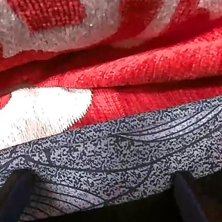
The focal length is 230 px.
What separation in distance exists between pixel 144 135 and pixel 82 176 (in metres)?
0.040

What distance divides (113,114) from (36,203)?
65 millimetres

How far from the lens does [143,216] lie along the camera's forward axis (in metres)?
0.116

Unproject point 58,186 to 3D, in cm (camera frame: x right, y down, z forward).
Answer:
(-2.8, 4.0, 11.5)

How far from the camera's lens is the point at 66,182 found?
0.116m

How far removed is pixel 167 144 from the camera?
12.4cm

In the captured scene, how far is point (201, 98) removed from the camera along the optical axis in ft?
0.432

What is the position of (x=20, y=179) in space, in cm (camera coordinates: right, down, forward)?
(-4.2, 3.2, 9.8)

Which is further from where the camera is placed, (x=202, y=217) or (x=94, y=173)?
(x=94, y=173)

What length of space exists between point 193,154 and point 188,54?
55 mm

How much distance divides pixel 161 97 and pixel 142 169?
0.139ft

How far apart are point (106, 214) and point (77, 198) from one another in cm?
1.8

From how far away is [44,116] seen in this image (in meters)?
0.125

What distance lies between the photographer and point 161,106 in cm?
12.9

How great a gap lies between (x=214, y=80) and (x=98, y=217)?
10.5 centimetres

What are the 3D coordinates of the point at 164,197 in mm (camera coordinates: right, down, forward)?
(30, 48, 118)

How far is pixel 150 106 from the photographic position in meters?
0.129

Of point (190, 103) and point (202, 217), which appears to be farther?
point (190, 103)

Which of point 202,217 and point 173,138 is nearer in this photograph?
point 202,217

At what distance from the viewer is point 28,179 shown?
104 millimetres

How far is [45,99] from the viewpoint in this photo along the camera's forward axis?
0.127m
